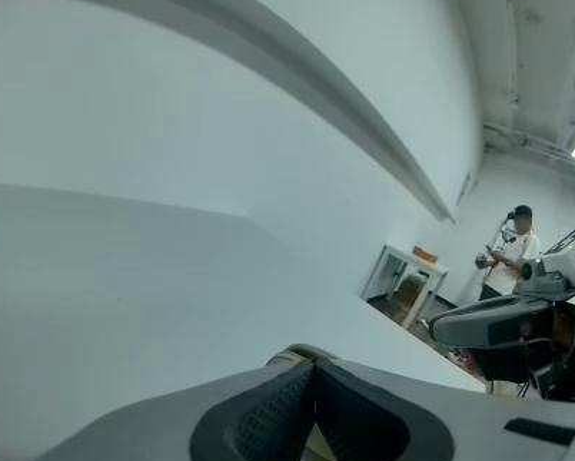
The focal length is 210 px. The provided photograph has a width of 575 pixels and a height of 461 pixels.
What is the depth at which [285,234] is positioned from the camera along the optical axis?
120.9cm

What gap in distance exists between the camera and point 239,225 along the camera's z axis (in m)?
0.850

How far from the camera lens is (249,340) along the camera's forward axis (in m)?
0.284

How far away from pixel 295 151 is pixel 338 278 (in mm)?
1151

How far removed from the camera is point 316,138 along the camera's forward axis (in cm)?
107.9

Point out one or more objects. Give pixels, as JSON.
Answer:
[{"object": "case", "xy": [295, 352]}, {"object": "person", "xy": [512, 251]}]

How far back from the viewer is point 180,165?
2.496 ft

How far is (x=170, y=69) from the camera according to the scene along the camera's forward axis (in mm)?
608

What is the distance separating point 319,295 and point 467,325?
0.379 meters

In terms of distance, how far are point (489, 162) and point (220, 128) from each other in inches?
194.88

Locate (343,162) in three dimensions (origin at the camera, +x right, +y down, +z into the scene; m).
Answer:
(0.337, -0.419, 1.270)

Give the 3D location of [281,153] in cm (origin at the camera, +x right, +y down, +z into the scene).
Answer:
(-3.3, -35.9, 99.7)

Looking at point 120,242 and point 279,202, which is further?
point 279,202

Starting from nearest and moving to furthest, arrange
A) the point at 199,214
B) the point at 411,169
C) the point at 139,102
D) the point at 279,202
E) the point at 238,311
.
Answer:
the point at 238,311 → the point at 139,102 → the point at 199,214 → the point at 279,202 → the point at 411,169

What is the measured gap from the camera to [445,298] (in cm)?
344.7

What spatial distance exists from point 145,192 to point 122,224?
10.95 inches

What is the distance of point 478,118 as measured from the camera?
2.307 metres

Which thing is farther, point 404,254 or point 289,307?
point 404,254
